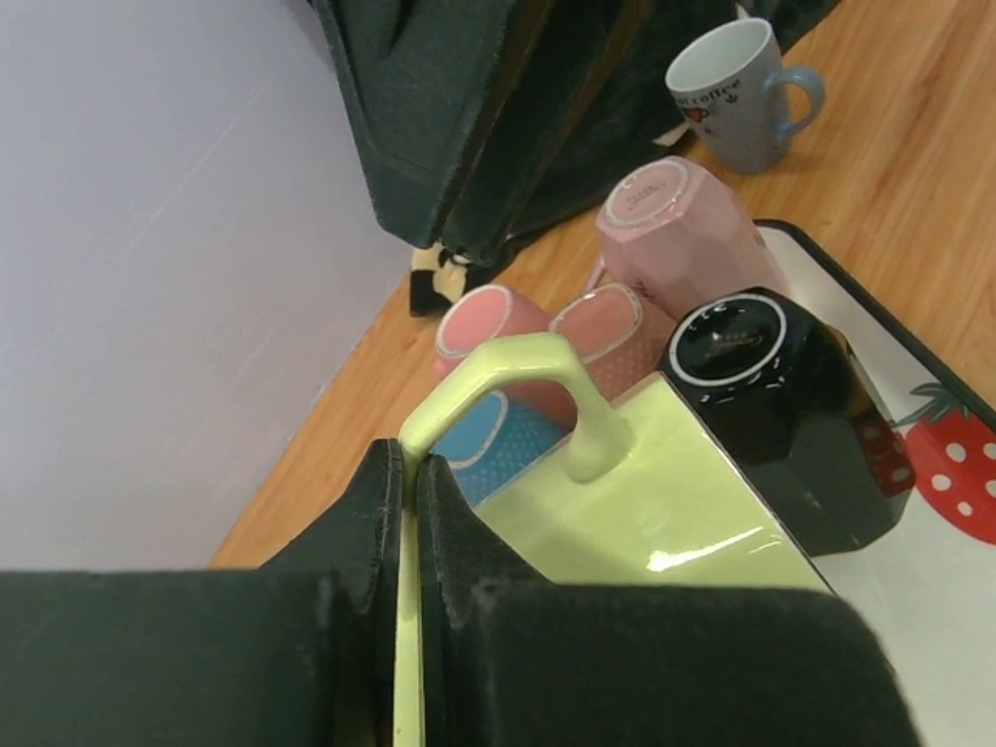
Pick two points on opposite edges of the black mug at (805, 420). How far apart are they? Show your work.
True size ≈ 12.7 cm
Opposite edges: (711, 302), (890, 528)
Apparent size = √((890 - 711)² + (528 - 302)²) = 288 px
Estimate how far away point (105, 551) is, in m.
0.597
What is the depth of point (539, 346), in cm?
13.5
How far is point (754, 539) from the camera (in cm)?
12.4
